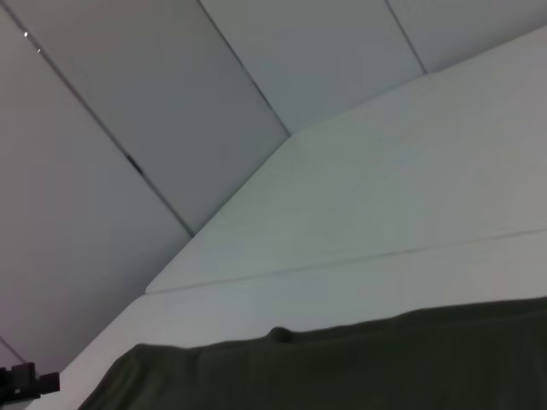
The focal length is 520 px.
(1) How far is point (x=293, y=190) from where the picture was taken?
Solution: About 94.6 cm
(2) Verify: point (x=127, y=216) has smaller depth from the camera than point (x=521, y=272).
Solution: Nope
(3) Work out how far point (x=313, y=172) is from the camera's viewpoint.
Solution: About 96.0 cm
(4) What's the range from the camera to point (x=187, y=371)?
Solution: About 55.9 cm
(5) Please tell me the depth of point (x=215, y=114) as seen from the camera.
Solution: About 117.1 cm
(6) Compute the depth of point (x=16, y=126) in camera coordinates.
Solution: About 92.7 cm
